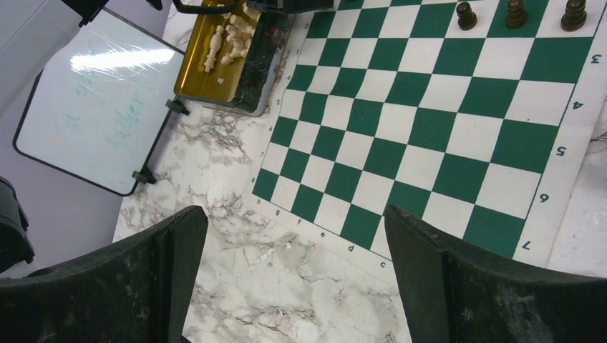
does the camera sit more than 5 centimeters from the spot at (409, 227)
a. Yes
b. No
a.
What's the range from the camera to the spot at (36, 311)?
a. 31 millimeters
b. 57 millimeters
b.
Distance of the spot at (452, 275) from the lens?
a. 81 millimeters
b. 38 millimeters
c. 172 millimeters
a.
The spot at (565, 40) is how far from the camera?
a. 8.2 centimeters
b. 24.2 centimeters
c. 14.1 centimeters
b.
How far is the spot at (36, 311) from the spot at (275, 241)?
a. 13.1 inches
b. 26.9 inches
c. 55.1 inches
a.
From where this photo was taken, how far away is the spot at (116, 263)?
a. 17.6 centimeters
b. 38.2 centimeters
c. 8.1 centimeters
c.
